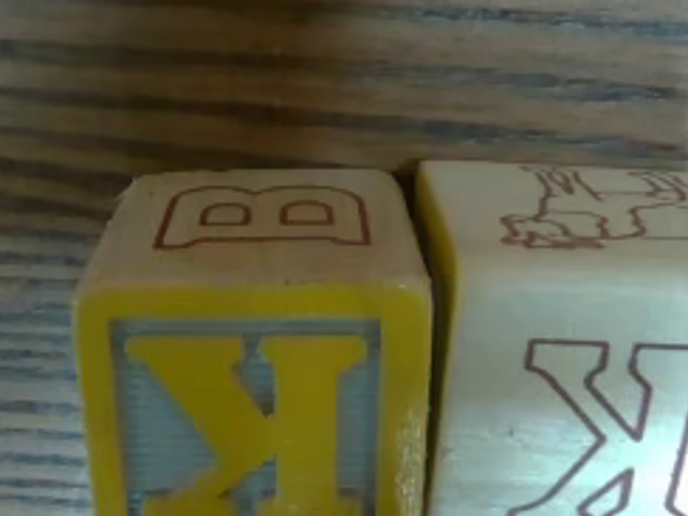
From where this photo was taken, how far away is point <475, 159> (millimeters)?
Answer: 101
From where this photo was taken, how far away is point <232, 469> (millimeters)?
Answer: 77
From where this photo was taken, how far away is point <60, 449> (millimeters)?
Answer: 114
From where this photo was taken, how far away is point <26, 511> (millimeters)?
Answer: 117
